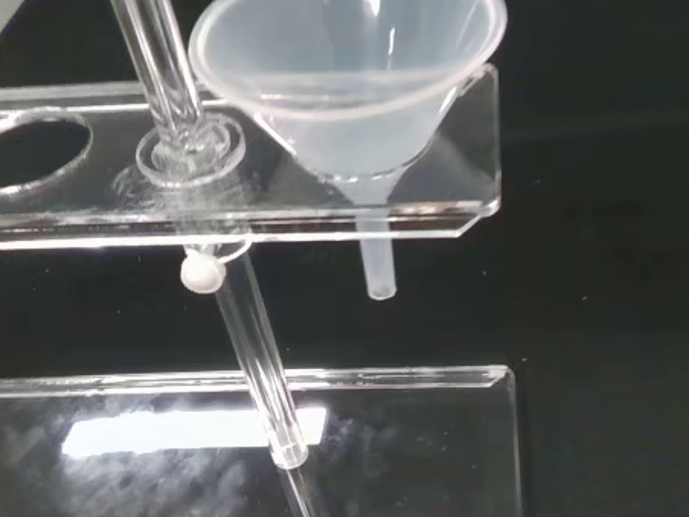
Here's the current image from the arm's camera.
What is the distance between the camera and point <235, 168> (centimeters)? No need to be exact.
28
is point <607, 163> closer than 30 cm to the camera
Return a boolean.
false
Find the real distance, not the image one, between point <390, 54> and point <186, 345>. (Unit: centimeters) No need to be exact.
24
Please report the distance between the lens and point <186, 345>. (Unit: centimeters) No need to be exact.
48
I want to know how far point <390, 54> is from the camera. (Unit: centimeters) No need to be exact.
29
Say whether point <590, 507> sits closer to the lens than point <410, 311> does. Return a boolean.
true
